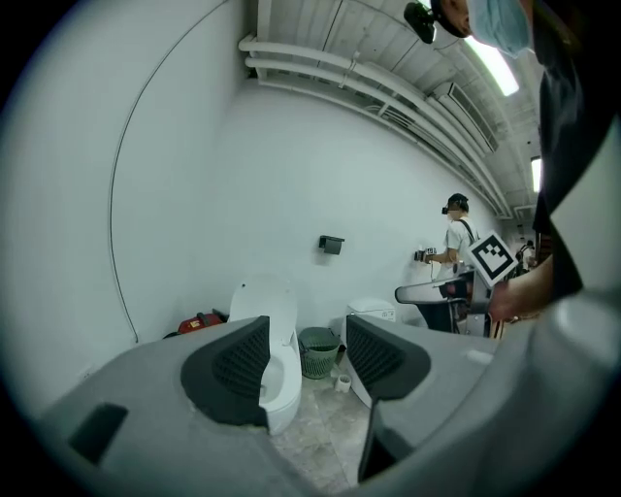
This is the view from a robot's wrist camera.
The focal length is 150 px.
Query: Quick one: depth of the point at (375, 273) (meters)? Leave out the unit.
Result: 1.34
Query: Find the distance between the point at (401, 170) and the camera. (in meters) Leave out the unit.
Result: 1.40
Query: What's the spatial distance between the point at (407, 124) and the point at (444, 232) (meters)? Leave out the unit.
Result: 1.48
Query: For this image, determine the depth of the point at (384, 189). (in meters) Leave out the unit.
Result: 1.34
